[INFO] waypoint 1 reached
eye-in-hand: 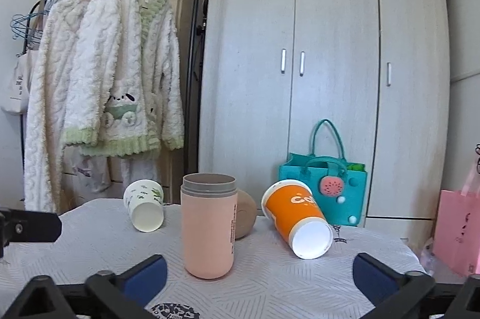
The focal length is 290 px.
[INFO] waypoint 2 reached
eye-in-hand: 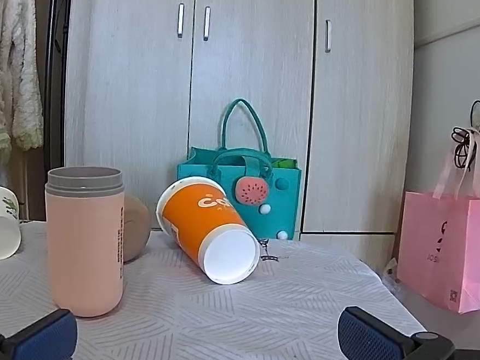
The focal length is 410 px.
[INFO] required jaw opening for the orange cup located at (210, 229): 7 cm
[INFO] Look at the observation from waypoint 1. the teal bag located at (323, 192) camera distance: 93 cm
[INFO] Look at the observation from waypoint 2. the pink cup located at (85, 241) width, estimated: 6 cm
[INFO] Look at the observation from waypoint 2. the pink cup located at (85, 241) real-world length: 12 cm
